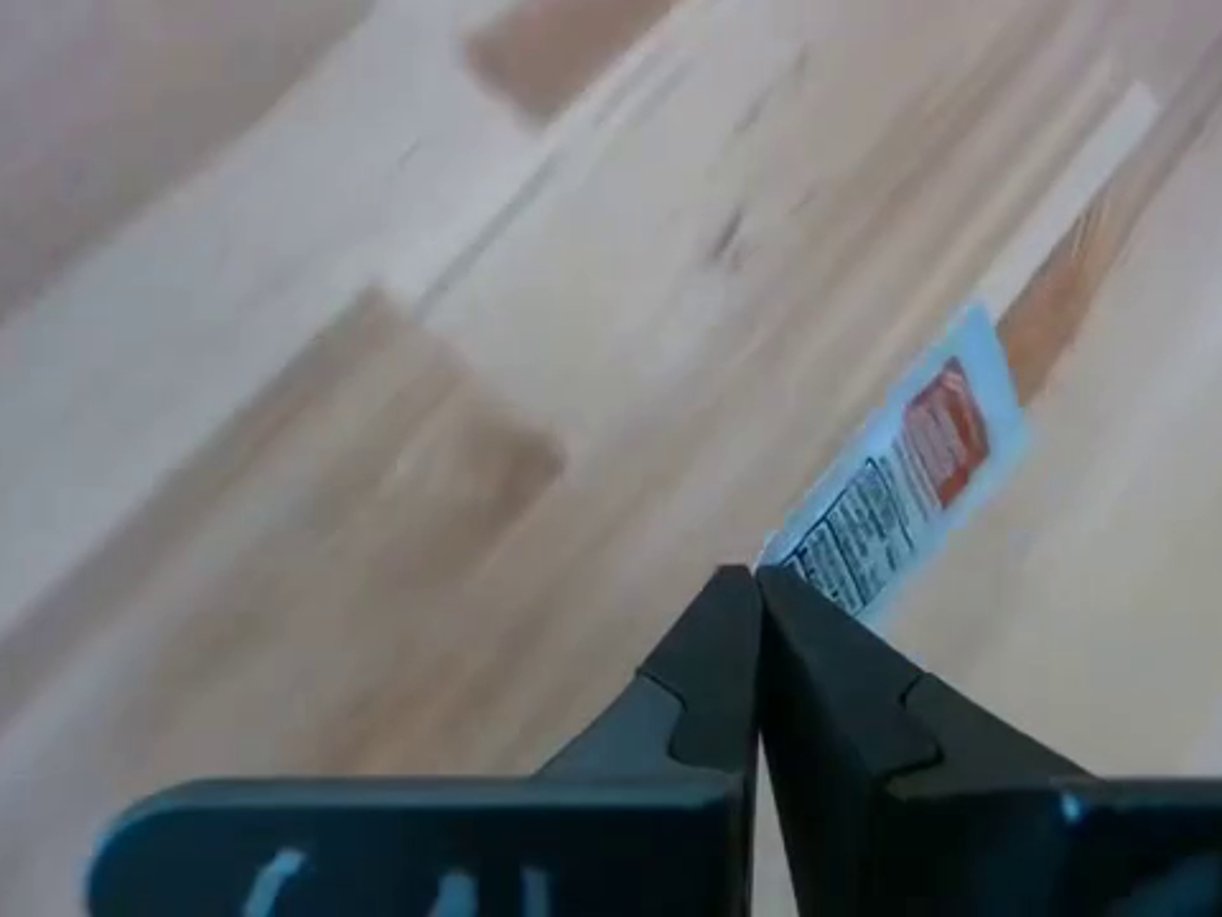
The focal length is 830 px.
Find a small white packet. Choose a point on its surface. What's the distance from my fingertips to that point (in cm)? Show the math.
Where the fingertips would meet: pixel (765, 610), depth ≈ 11.0 cm
Small white packet: pixel (910, 485), depth ≈ 15.1 cm
Forward = object depth − fingertip depth = 15.1 − 11.0 = 4.1 cm
Right of the fingertips ≈ 3.0 cm
Down from the fingertips ≈ -1.5 cm
Distance = √(forward² + right² + down²) = √(4.1² + 3.0² + (-1.5)²) = 5.3 cm
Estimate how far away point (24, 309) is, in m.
0.118
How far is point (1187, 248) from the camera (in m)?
0.175
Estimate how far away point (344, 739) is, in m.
0.123
